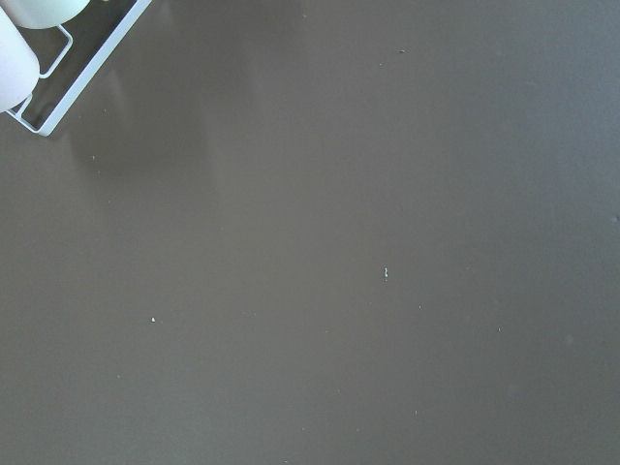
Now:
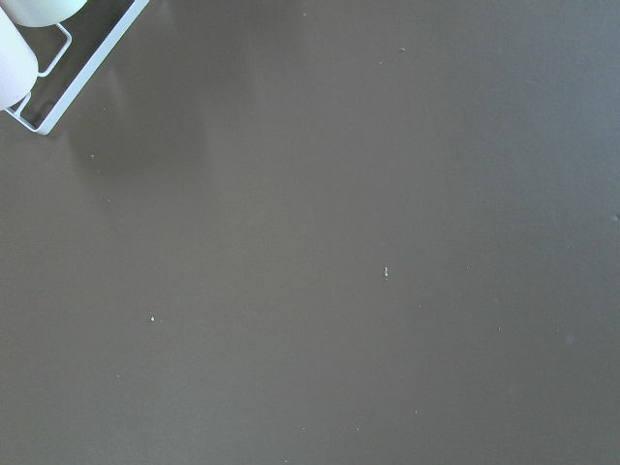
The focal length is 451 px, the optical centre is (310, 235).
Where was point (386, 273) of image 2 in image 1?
[385, 274]
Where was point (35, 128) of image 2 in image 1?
[36, 129]
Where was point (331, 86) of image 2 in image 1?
[331, 88]
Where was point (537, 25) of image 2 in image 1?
[536, 27]
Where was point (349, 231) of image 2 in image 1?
[349, 232]
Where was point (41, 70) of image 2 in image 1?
[42, 71]
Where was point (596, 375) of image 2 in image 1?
[595, 376]
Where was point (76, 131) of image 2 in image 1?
[76, 132]
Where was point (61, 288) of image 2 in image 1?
[62, 288]
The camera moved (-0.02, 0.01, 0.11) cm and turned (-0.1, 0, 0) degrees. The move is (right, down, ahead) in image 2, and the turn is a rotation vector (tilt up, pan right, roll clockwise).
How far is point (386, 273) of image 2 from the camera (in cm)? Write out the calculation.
Match in image 1: (385, 274)
Lens distortion: small
Corrected for the turn = (385, 274) rotated by (0.1, 0, 0) degrees = (385, 273)
Shift in x = 385 - 386 = -1 px, too small to triangulate
Depth by eye ≈ 39.1 cm
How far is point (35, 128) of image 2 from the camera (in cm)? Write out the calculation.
Match in image 1: (36, 129)
Lens distortion: small
Corrected for the turn = (36, 129) rotated by (0.1, 0, 0) degrees = (36, 128)
Shift in x = 36 - 35 = 1 px, too small to triangulate
Depth by eye ≈ 39.5 cm
